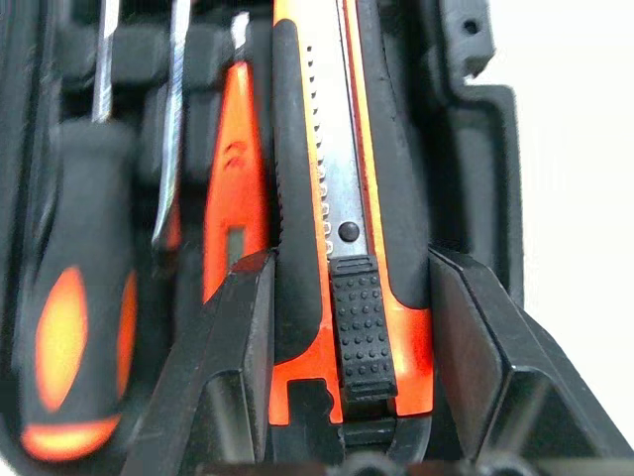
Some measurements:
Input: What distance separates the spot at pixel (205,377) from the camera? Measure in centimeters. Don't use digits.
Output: six centimetres
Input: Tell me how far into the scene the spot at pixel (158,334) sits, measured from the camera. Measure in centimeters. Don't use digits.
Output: eleven centimetres
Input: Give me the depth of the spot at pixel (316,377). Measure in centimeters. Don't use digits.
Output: nine centimetres
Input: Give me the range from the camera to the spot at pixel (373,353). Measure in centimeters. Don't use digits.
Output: nine centimetres
